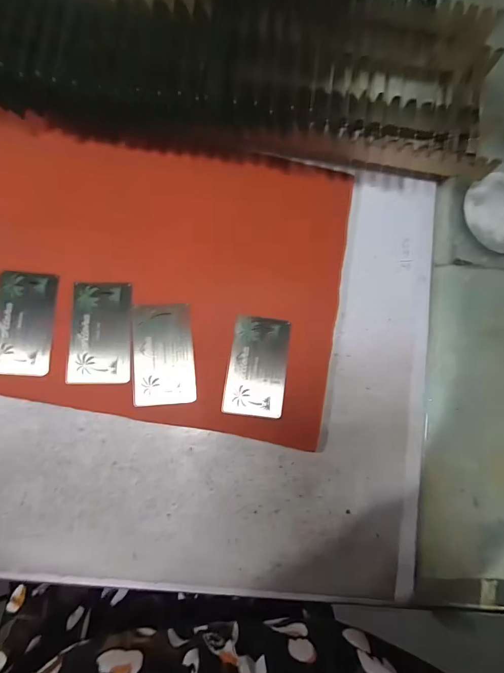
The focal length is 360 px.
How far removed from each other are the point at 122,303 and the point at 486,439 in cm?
35.7

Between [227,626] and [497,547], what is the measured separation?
0.853 ft

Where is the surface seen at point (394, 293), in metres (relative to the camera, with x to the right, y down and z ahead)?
(0.137, -0.040, 0.346)

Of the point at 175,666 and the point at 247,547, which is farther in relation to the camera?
the point at 247,547

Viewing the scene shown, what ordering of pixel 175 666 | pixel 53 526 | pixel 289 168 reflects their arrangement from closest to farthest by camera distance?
pixel 175 666
pixel 53 526
pixel 289 168

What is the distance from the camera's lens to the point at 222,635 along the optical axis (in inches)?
7.70

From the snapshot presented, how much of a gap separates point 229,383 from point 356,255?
0.571 ft

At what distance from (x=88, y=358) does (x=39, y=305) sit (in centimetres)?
6.3

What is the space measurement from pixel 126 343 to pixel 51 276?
0.085 metres

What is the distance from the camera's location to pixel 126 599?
0.294 m

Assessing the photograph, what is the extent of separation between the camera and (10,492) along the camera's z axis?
282mm

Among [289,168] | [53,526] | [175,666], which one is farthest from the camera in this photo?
[289,168]

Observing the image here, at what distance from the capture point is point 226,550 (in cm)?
28.4

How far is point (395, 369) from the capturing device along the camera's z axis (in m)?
0.328

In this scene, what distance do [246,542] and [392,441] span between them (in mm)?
157

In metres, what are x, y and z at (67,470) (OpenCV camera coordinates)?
(-0.154, 0.113, 0.290)

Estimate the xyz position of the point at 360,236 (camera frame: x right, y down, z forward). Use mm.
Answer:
(106, -95, 354)

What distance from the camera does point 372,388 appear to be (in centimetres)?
32.3

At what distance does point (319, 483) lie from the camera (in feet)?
0.990

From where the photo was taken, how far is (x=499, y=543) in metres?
0.307

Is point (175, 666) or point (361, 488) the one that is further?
point (361, 488)

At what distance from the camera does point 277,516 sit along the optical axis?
11.51 inches

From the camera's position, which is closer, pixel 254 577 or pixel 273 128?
pixel 254 577
